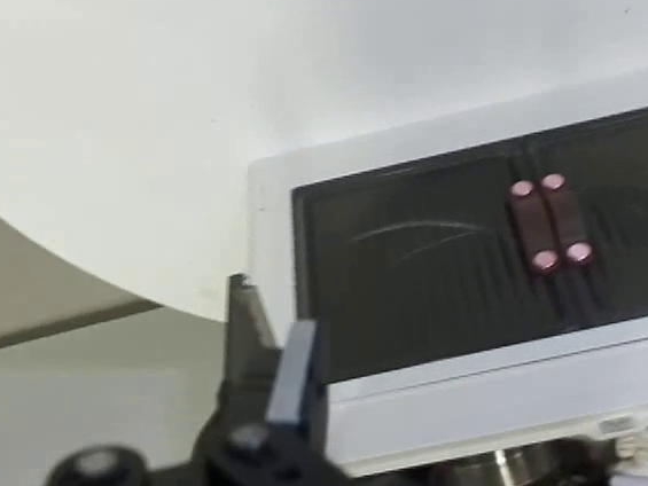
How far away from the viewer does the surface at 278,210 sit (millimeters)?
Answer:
about 722 millimeters
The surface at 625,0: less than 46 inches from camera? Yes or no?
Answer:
yes
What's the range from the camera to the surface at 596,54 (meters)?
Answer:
about 0.693 meters
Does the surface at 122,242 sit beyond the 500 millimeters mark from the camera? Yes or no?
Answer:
yes
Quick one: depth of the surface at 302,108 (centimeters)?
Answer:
about 71.8 centimeters
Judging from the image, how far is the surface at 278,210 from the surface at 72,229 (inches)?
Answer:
about 8.1 inches
